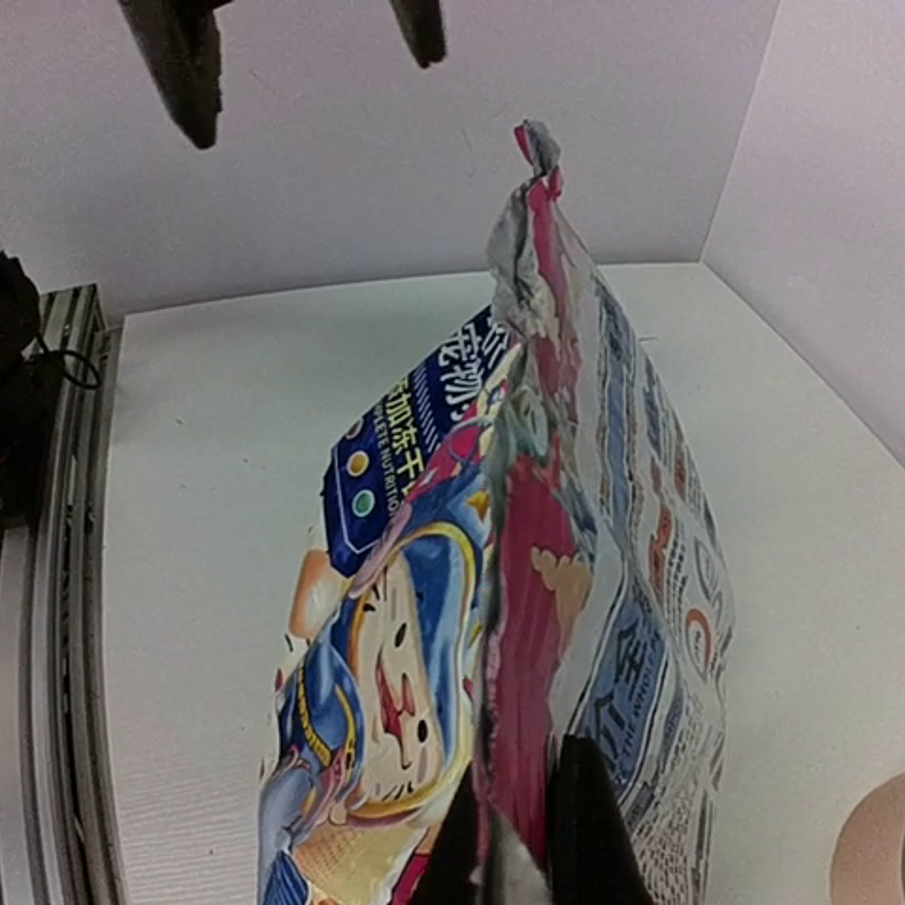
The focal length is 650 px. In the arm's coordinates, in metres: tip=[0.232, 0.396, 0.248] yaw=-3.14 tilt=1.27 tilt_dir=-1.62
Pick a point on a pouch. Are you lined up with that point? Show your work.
Pouch: at (608, 568)
Where the gripper would land if it went straight down: (505, 784)
Gap right in the picture ~ 0.024 m
Gap up in the picture ~ 0.051 m
Picture right, in the arm's axes = (cos(yaw), sin(yaw)) = (cos(-3.14), sin(-3.14)) = (-1.000, -0.002)
Picture up, in the arm's axes = (-sin(yaw), cos(yaw)) = (0.002, -1.000)
Move = gap right * picture right + gap up * picture up = 0.024 * (-1.000, -0.002) + 0.051 * (0.002, -1.000) = (-0.024, -0.051) m
Target = tip + move = (0.232, 0.396) + (-0.024, -0.051) = (0.208, 0.345) m
Distance to move = sqrt((-0.024)**2 + (-0.051)**2) = 0.056 m
Lined up (within 0.02 m)? 0.056 >= 0.02, so no
